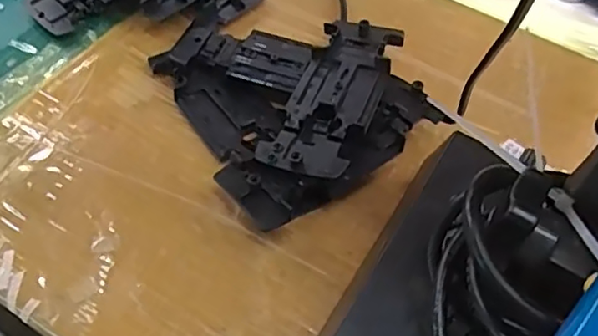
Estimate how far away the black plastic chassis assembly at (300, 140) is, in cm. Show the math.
Edge pixels: (208, 146), (404, 32)
Physical size ≈ 12.9 cm
Size in the image = √((404 − 208)² + (146 − 32)²) = 227 px
Focal length ≈ 610 px
Distance = focal length × physical size ÷ size in the image = 610 × 12.9 ÷ 227 = 34.7 cm
